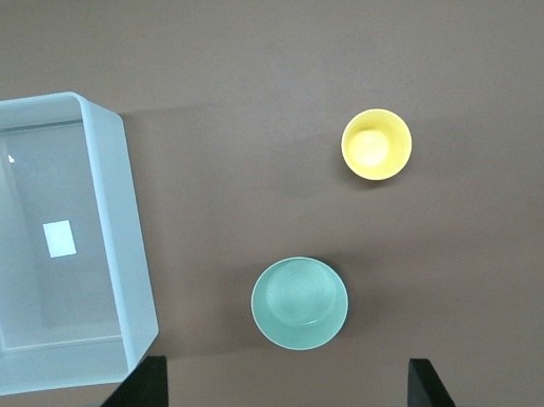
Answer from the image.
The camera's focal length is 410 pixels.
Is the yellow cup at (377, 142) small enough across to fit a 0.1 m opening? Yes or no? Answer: Yes
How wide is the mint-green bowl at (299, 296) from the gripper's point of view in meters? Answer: 0.123 m
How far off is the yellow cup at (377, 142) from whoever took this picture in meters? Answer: 0.522 m
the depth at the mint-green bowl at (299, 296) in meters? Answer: 0.553 m
